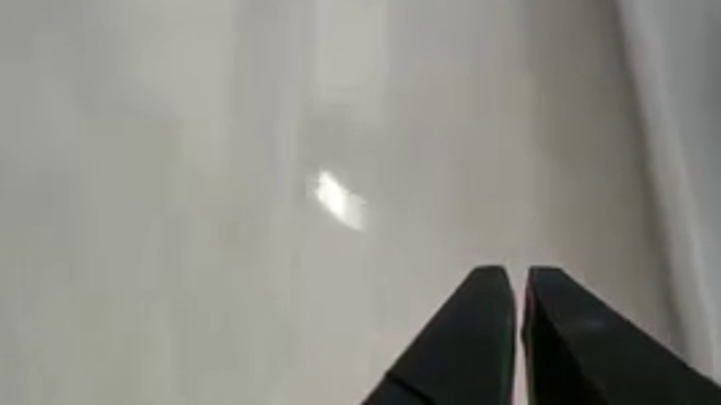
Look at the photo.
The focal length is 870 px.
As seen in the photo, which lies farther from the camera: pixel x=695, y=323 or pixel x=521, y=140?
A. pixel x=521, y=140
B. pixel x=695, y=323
A
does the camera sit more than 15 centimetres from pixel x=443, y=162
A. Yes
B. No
A
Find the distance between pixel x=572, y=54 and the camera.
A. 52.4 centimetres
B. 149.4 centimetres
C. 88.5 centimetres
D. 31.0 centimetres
D
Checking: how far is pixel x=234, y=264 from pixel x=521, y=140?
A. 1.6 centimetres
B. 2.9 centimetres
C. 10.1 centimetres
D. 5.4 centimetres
C
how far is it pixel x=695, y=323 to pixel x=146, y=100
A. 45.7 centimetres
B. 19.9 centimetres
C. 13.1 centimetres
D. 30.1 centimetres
B
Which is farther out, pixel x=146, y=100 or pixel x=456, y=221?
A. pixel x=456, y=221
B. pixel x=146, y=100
B
